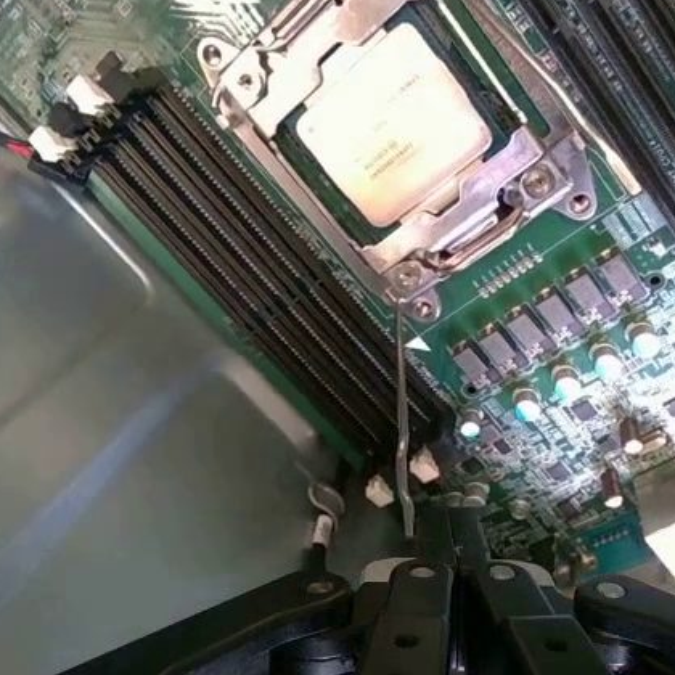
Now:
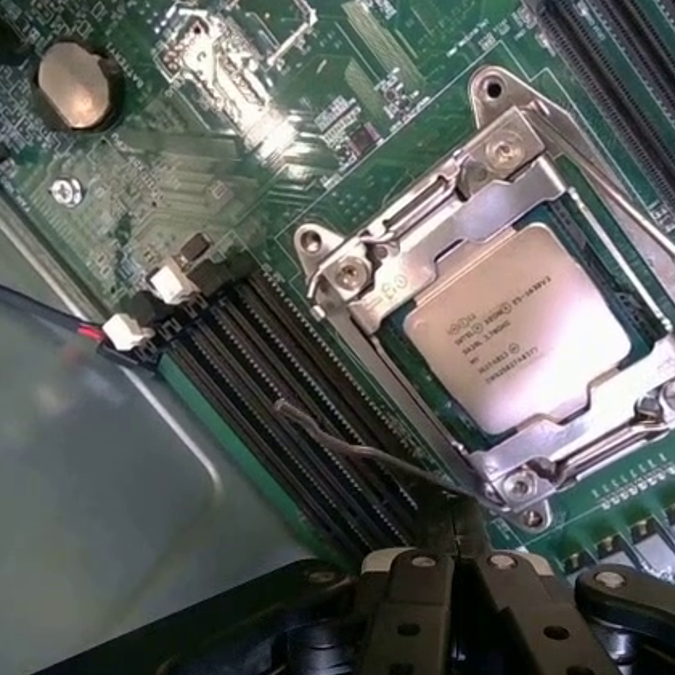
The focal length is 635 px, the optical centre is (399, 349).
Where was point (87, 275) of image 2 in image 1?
[13, 100]
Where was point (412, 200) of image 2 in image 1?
[295, 6]
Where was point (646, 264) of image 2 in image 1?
[505, 62]
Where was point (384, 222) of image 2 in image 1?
[273, 30]
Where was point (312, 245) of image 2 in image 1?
[213, 58]
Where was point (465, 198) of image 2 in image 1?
[341, 2]
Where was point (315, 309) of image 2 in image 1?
[220, 119]
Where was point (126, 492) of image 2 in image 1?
[62, 285]
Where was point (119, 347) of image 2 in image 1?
[46, 160]
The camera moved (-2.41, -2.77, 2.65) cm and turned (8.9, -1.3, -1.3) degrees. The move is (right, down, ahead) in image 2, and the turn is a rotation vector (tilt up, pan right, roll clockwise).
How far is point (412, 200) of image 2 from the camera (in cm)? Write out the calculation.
Match in image 1: (295, 6)
Lens distortion: small
Without the rotation = (295, 6) rotated by (-8.9, 1.3, 1.3) degrees = (322, 123)
Parallax in x = 322 - 412 = -90 px
Pixels from centre = 322 - 399 = -77 px
Depth = (focal length × move right - pixels from centre × move ahead) / parallax = (635 × (-2.41) - (-77) × 2.65) / (-90) = (-1530.35 - (-204.05)) / (-90) = -1326.3 / (-90) = 14.7 cm
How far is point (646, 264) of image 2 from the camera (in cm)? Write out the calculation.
Match in image 1: (505, 62)
Lens distortion: small
Without the rotation = (505, 62) rotated by (-8.9, 1.3, 1.3) degrees = (519, 175)
Parallax in x = 519 - 646 = -127 px
Pixels from centre = 519 - 399 = 120 px
Depth = (focal length × move right - pixels from centre × move ahead) / parallax = (635 × (-2.41) - 120 × 2.65) / (-127) = (-1530.35 - 318) / (-127) = -1848.35 / (-127) = 14.6 cm
